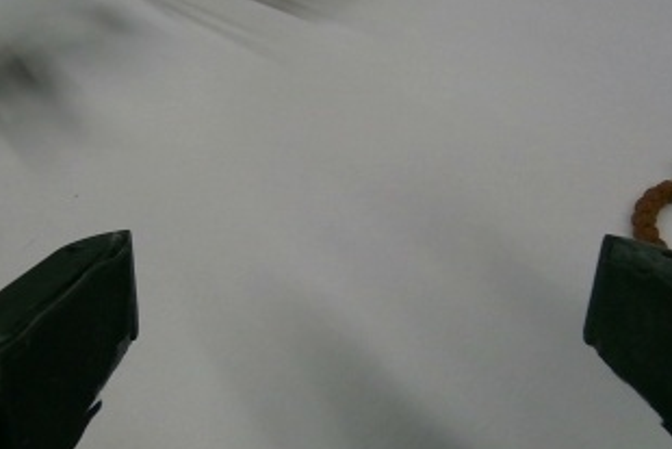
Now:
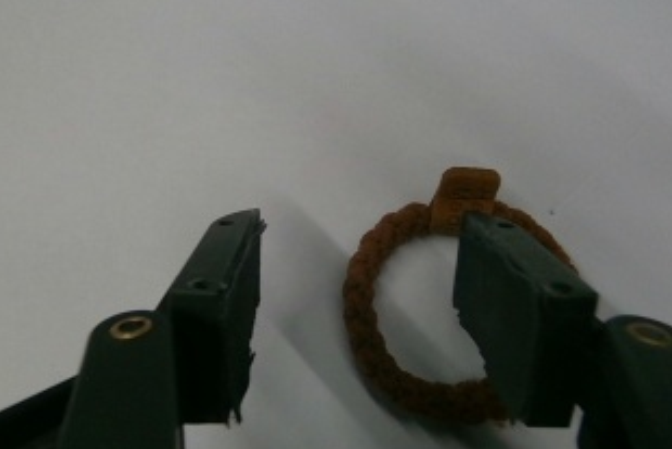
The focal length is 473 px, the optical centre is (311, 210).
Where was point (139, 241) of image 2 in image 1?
[469, 219]
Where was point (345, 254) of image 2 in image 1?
[625, 213]
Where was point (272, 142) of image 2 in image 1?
[546, 156]
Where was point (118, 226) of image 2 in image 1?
[450, 212]
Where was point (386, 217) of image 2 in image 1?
[649, 188]
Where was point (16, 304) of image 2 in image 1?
[388, 263]
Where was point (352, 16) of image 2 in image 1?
[576, 84]
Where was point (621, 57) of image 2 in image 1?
out of view
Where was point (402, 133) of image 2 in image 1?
[639, 143]
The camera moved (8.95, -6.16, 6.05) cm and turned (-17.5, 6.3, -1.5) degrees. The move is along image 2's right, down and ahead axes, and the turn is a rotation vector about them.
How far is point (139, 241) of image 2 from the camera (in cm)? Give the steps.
Match in image 1: (469, 219)
Lens distortion: small
With the camera's turn undone = (469, 219) rotated by (17.5, -6.3, 1.5) degrees = (419, 76)
Disparity in x = 419 - 139 = 280 px
Pixels from centre = 419 - 311 = 108 px
Depth = (focal length * move right - pixels from centre * move ahead) / disparity = (473 * 8.95 - 108 * 6.05) / 280 = (4233.35 - 653.4) / 280 = 3579.95 / 280 = 12.8 cm
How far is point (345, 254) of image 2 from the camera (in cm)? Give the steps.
Match in image 1: (625, 213)
Lens distortion: small
With the camera's turn undone = (625, 213) rotated by (17.5, -6.3, 1.5) degrees = (568, 76)
Disparity in x = 568 - 345 = 223 px
Pixels from centre = 568 - 311 = 257 px
Depth = (focal length * move right - pixels from centre * move ahead) / disparity = (473 * 8.95 - 257 * 6.05) / 223 = (4233.35 - 1554.85) / 223 = 2678.5 / 223 = 12.0 cm
